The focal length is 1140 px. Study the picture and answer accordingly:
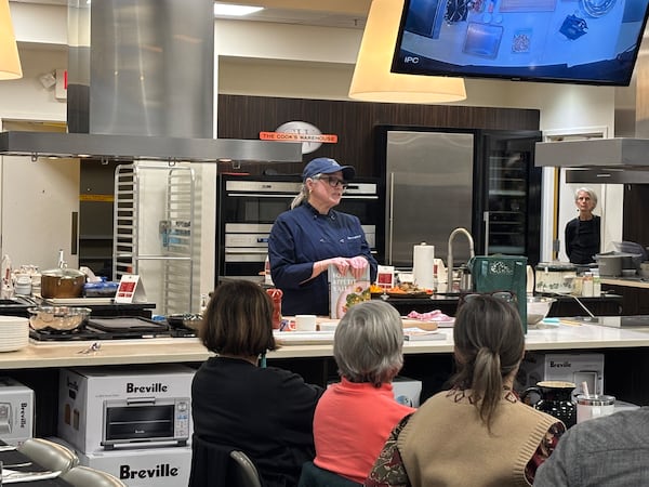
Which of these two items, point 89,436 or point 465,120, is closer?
point 89,436

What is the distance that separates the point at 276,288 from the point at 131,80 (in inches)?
53.7

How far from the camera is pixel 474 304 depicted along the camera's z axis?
9.92ft

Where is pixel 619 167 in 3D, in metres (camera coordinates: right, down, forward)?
(1.38, -0.36, 5.35)

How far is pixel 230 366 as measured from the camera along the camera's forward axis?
3588 millimetres

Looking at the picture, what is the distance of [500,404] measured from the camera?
2840 millimetres

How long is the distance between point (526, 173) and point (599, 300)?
3.38 m

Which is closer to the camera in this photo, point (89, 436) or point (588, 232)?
point (89, 436)

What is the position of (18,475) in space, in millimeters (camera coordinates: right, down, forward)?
(-720, 547, 2684)

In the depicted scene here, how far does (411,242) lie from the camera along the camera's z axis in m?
10.6

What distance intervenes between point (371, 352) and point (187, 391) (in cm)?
130

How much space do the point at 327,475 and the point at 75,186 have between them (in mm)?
8725

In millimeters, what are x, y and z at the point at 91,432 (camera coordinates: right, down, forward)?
(-875, 709, 4277)

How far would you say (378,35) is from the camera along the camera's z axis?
20.2 feet

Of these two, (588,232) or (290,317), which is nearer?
(290,317)

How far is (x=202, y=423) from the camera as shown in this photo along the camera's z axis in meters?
3.56

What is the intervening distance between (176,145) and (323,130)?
575 cm

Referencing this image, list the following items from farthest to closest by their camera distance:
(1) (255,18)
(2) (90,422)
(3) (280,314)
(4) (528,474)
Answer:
(1) (255,18) → (3) (280,314) → (2) (90,422) → (4) (528,474)

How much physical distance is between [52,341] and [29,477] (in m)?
2.06

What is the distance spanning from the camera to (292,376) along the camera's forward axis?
3.57 metres

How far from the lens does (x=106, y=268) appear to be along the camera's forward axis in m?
11.4

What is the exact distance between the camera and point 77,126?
4.98 meters

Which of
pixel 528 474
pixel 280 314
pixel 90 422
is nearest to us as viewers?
pixel 528 474
